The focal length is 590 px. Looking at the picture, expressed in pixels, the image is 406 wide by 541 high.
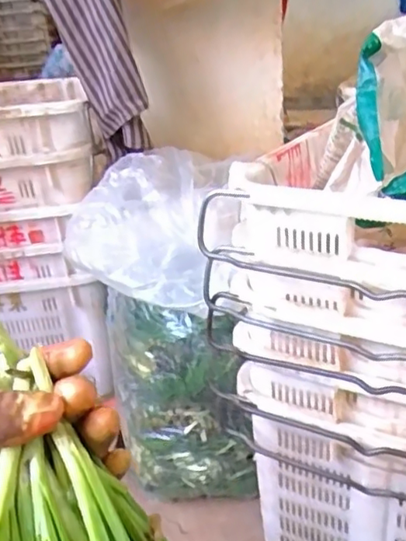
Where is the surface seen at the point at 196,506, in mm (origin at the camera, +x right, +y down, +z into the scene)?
(-13, 440, 1101)

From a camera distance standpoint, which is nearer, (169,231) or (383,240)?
(383,240)

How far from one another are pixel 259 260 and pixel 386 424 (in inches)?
11.00

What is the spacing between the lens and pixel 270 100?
1.422 m

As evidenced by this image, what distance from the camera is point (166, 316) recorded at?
3.248 feet

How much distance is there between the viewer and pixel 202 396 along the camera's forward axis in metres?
1.022

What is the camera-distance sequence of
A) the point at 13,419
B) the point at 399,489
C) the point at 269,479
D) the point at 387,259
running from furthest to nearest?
the point at 269,479
the point at 399,489
the point at 387,259
the point at 13,419

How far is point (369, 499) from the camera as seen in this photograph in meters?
0.848

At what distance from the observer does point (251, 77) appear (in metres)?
1.345

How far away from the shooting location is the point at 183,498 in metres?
1.106

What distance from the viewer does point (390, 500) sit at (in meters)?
0.827

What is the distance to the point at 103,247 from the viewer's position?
3.451 feet

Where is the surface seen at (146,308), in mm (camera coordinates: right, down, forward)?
(-95, 65, 999)

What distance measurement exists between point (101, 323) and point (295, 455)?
22.91 inches

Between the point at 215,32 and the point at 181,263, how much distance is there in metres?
0.568

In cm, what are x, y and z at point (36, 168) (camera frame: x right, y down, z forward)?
(-33.0, -20.2, 119.4)

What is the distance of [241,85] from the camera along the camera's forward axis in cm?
135.3

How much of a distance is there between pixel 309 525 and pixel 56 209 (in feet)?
2.507

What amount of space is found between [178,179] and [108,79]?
0.720 feet

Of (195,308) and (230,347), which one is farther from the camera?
(195,308)

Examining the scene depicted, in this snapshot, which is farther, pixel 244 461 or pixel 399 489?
pixel 244 461

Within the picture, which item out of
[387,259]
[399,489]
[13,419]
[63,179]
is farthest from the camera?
[63,179]

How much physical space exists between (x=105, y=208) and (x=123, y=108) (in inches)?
7.75
